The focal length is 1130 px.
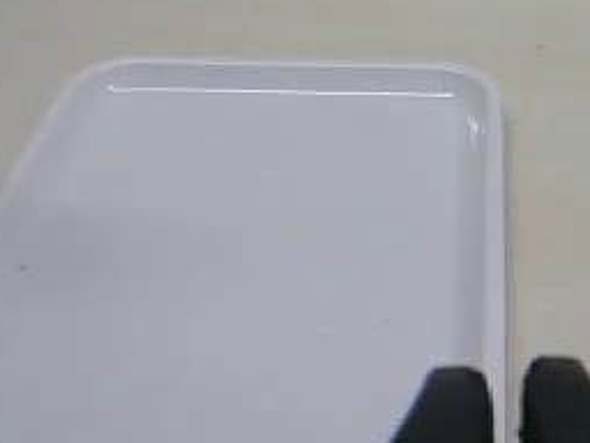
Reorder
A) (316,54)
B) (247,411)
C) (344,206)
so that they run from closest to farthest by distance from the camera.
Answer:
1. (247,411)
2. (344,206)
3. (316,54)

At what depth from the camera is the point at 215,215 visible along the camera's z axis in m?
0.468

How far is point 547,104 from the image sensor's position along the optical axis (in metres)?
0.528

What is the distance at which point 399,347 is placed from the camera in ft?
1.317

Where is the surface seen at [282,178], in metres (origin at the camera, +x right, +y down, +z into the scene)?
(-0.005, -0.018, 0.486)

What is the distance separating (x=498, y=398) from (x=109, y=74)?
10.51 inches

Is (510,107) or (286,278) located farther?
(510,107)

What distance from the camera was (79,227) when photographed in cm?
46.8

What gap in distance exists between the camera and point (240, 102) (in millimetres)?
536

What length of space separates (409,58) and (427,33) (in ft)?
0.099

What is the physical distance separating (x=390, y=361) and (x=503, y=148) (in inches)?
5.28

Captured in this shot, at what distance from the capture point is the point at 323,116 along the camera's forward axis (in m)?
0.524

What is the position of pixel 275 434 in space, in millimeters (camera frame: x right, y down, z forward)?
(-6, 69, 374)

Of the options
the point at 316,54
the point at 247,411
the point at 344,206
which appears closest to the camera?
the point at 247,411

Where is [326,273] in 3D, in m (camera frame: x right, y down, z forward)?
(0.012, 0.020, 0.435)

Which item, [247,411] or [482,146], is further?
[482,146]

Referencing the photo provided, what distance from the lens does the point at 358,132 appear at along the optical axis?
51.2 centimetres

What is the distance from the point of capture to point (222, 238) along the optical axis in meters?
0.456

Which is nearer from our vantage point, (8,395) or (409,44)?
(8,395)

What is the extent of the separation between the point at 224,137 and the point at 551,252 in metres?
0.160

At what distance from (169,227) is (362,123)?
106 mm

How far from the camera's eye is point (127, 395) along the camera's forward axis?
393 mm

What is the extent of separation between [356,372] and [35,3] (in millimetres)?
336
